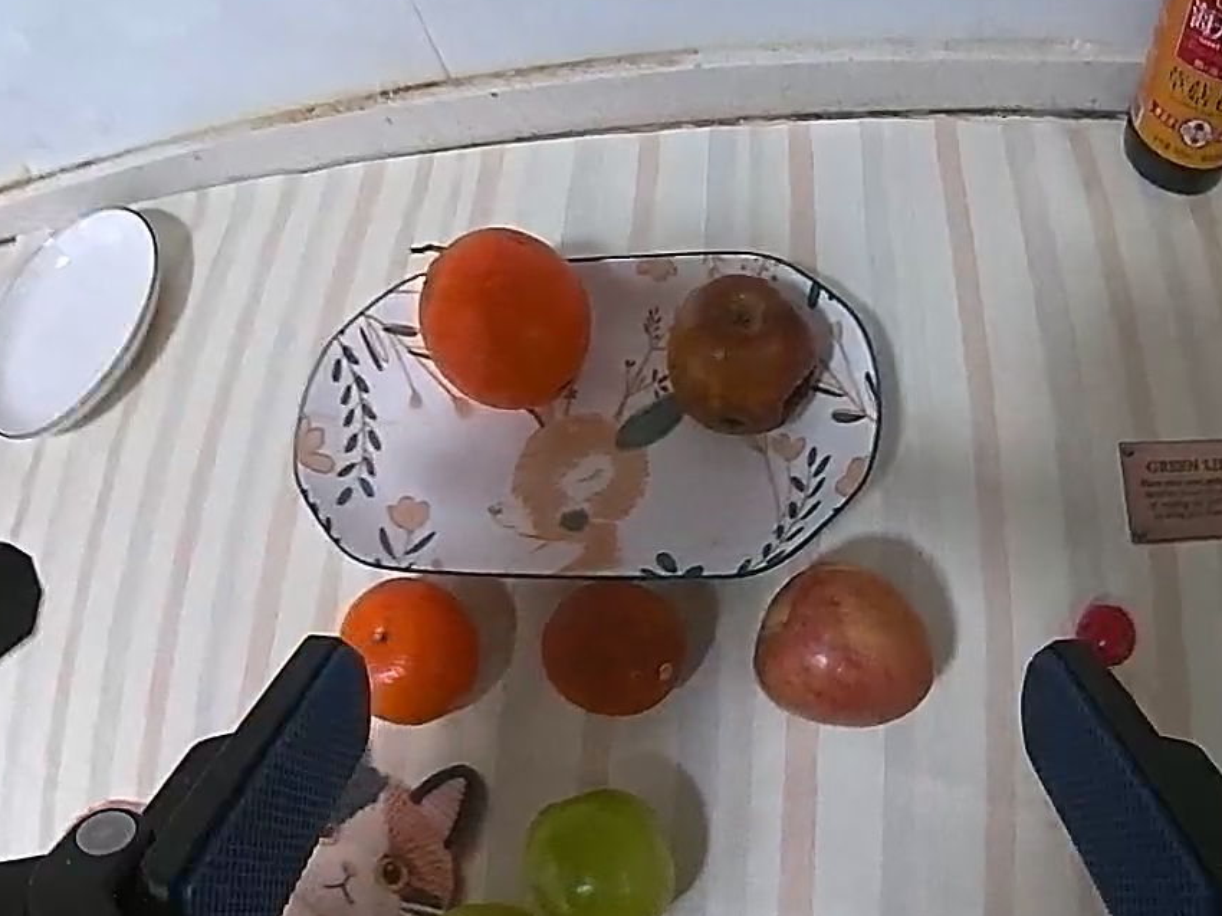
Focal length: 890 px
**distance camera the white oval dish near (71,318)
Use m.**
0.496 meters.

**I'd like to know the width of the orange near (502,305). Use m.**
0.075 meters.

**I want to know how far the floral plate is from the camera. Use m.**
0.392 meters.

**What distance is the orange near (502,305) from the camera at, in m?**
0.359 meters.

